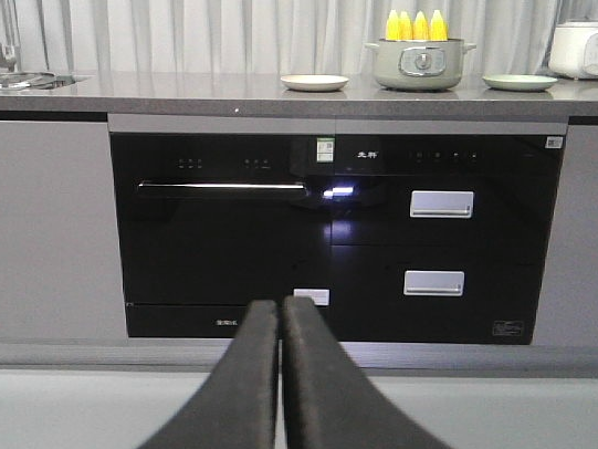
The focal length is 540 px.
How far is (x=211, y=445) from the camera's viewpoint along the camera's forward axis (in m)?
0.069

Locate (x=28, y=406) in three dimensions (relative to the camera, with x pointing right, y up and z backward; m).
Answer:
(-0.729, -0.489, -1.479)

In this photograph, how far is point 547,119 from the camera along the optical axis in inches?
54.62

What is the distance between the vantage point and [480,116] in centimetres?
137.5

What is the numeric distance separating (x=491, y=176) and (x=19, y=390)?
1414 mm

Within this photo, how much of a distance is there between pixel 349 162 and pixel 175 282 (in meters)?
0.605

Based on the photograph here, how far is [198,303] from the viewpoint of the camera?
62.81 inches

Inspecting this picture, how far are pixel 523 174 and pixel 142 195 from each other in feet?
3.290

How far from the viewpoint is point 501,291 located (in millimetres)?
1573

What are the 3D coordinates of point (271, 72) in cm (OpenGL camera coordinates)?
(-10.3, 56.6, -200.9)

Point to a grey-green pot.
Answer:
(419, 65)

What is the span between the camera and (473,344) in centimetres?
163.9

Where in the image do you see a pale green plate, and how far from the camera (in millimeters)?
(520, 84), 1484 millimeters

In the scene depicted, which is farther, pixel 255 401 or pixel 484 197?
pixel 484 197

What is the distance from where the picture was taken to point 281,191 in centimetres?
145.7

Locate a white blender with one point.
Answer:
[591, 22]

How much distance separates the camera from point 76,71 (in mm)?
1914

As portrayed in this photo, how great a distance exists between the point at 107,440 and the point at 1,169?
752 millimetres

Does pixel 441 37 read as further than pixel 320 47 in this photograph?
No

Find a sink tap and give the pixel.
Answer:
[9, 24]

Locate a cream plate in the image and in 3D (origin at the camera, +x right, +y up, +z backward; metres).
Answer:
(315,84), at (0.047, 0.400, -1.551)
